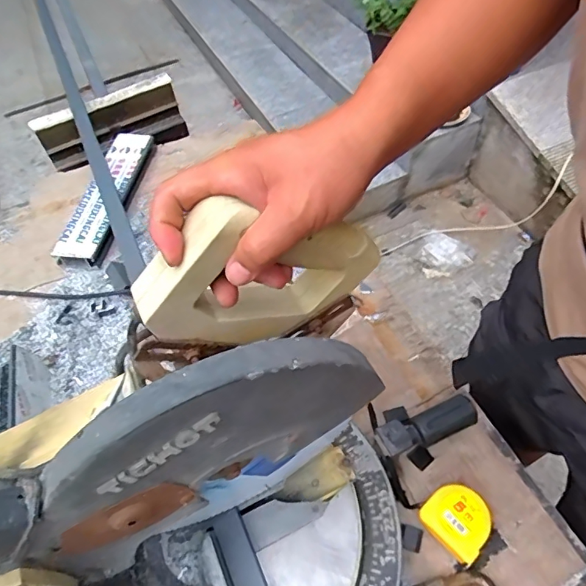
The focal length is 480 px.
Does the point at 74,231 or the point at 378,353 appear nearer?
the point at 378,353

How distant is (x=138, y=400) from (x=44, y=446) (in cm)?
16.3

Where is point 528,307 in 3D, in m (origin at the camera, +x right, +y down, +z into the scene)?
(0.299, 0.019, 0.615)

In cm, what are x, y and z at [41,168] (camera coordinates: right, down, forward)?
(-113.0, -55.9, 217.4)

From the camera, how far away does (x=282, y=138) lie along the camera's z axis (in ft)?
1.035

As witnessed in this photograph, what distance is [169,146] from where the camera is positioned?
1037 millimetres

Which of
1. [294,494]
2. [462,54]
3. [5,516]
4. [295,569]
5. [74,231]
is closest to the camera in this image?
[5,516]

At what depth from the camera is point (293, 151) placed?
30.8 centimetres

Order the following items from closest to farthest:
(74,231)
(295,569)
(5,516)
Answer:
(5,516)
(295,569)
(74,231)

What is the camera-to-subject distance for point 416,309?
1.557m

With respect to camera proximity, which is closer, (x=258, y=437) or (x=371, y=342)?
(x=258, y=437)

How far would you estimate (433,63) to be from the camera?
33.2 centimetres

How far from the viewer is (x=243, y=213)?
0.313 meters

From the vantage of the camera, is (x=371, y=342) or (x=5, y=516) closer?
(x=5, y=516)

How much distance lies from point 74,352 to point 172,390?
0.521 m

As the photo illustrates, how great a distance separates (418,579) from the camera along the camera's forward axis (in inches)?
20.70

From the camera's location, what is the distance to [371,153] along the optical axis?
0.318m

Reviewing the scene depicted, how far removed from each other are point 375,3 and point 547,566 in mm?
1565

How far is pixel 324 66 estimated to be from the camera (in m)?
2.108

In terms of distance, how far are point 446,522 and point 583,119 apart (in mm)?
419

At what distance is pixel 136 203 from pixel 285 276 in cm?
64.9

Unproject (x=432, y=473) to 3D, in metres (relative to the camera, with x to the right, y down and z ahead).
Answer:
(0.170, 0.219, 0.589)

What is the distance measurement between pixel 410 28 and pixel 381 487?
0.449m
